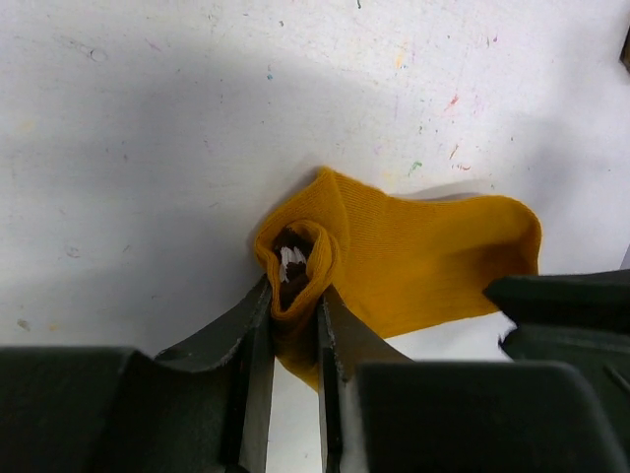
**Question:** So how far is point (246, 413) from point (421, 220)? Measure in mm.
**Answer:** About 143 mm, straight-line.

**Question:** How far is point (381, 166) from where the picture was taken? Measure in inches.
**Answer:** I'd say 7.0 in.

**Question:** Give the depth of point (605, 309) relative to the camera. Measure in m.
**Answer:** Its depth is about 0.172 m.

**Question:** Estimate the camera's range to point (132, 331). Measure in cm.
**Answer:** It's 12.9 cm away.

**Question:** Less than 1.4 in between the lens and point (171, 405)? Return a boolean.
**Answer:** false

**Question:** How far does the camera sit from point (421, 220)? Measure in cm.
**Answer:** 19.4 cm.

